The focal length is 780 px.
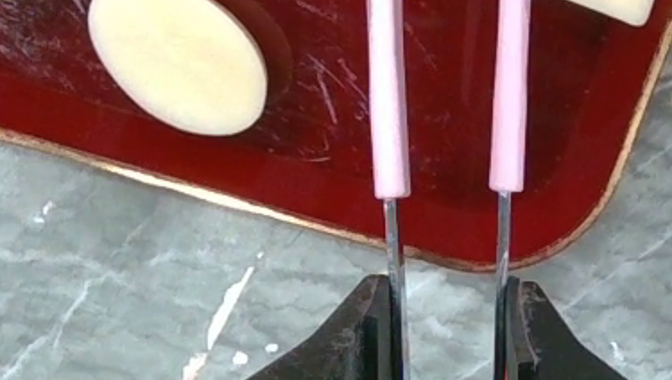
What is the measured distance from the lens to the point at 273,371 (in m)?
0.10

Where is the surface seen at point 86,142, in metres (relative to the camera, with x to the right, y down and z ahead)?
(-0.051, -0.010, 0.177)

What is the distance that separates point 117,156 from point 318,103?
0.04 m

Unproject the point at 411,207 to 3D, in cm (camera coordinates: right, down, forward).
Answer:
(1.8, 0.4, 18.5)

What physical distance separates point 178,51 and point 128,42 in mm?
10

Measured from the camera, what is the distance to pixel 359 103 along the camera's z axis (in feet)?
0.60

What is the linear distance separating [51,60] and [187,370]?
83 mm

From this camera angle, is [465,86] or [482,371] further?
[482,371]

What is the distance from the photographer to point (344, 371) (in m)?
0.10

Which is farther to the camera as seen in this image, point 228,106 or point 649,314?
point 649,314

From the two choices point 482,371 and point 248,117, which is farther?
point 482,371

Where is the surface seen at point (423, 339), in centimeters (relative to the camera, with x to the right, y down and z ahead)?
(2.3, 3.9, 20.2)

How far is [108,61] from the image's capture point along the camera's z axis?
6.75 inches

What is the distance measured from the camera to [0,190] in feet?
0.66

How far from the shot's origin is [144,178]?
174 mm

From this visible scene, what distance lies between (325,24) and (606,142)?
69 millimetres

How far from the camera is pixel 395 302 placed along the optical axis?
14.4cm

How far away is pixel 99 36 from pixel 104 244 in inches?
2.21

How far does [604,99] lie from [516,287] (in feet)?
0.20

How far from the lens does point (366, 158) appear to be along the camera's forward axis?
0.19m

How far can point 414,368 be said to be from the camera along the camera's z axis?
0.20 metres
